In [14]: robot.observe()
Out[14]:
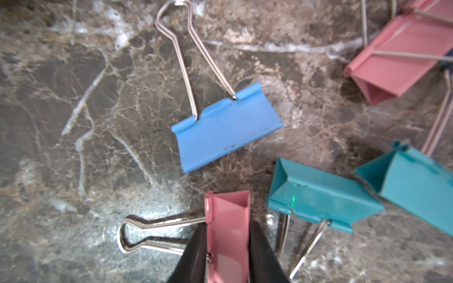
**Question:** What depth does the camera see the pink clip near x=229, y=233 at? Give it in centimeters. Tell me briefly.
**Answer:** About 7.9 cm from the camera.

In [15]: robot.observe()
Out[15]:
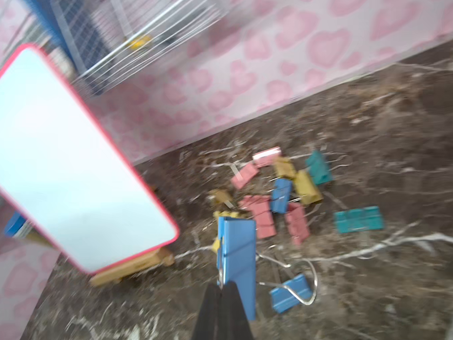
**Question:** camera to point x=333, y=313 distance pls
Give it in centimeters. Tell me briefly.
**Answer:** 27.8 cm or so.

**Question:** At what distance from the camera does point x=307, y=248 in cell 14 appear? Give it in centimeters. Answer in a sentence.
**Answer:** I'd estimate 10.0 cm.

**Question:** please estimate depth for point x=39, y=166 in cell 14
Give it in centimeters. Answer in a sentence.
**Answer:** It's 9.3 cm away.

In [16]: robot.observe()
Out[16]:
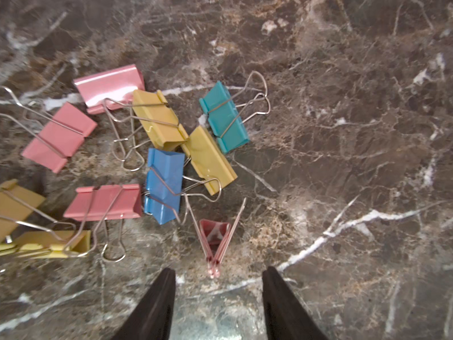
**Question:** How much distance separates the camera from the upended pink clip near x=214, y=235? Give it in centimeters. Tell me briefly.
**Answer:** Maybe 12.0 cm.

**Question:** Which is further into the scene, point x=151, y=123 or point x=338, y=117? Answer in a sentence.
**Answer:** That would be point x=338, y=117.

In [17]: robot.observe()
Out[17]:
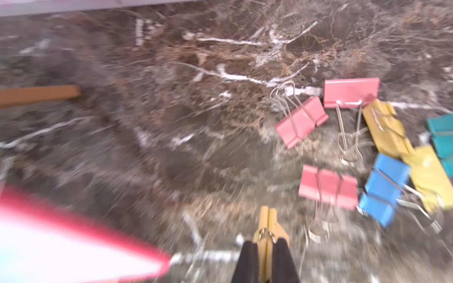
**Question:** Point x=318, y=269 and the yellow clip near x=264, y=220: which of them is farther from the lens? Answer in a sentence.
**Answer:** Point x=318, y=269, it's more distant.

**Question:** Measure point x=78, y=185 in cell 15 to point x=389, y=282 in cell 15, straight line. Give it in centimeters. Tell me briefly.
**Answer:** About 46.9 cm, straight-line.

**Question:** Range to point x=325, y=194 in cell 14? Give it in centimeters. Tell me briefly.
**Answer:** Approximately 7.9 cm.

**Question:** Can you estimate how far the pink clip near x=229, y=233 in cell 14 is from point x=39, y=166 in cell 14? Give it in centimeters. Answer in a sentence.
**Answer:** It's about 11.6 cm.

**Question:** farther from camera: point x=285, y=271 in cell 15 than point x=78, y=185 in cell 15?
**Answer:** No.

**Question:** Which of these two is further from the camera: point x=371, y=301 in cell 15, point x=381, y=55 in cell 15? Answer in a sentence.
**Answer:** Point x=381, y=55 in cell 15 is the farther one.

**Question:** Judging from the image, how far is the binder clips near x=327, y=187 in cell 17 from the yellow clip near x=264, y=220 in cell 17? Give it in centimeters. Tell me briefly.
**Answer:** Best guess: 12.2 cm.

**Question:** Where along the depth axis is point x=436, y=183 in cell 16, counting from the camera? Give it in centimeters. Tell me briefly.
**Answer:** Looks like 19.3 cm.

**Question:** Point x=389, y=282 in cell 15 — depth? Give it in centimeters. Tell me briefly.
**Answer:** Around 26.6 cm.

